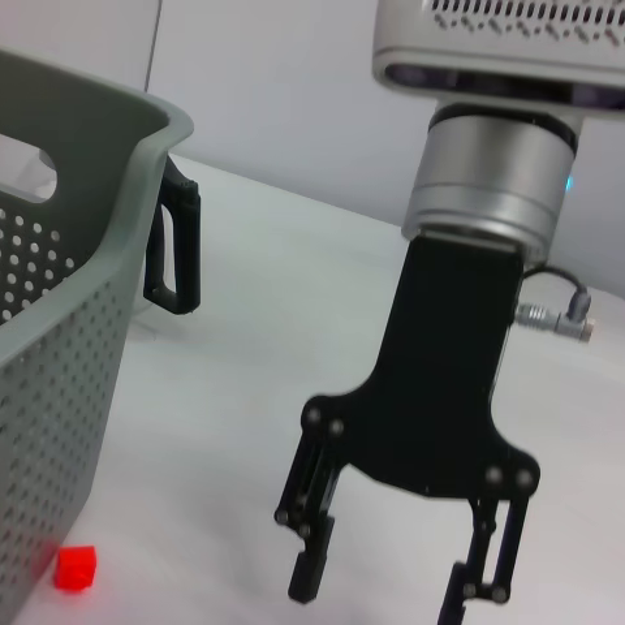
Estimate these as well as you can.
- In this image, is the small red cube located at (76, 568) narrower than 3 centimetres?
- Yes.
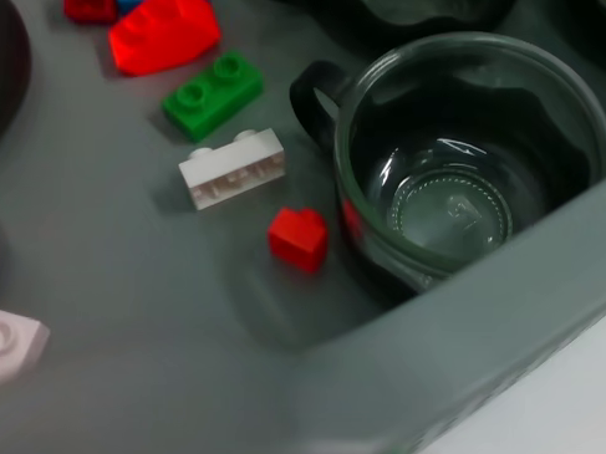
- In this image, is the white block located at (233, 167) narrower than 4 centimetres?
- Yes.
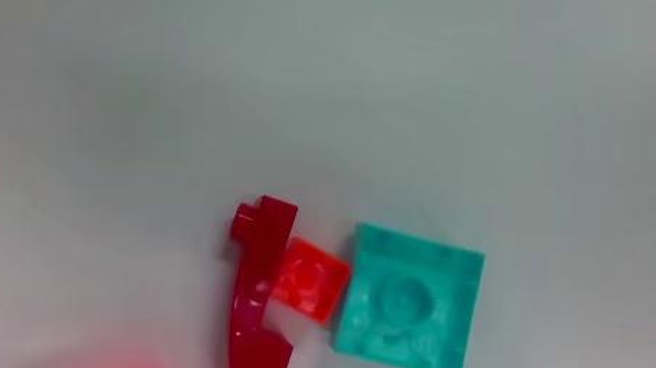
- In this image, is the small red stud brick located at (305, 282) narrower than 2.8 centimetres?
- Yes.
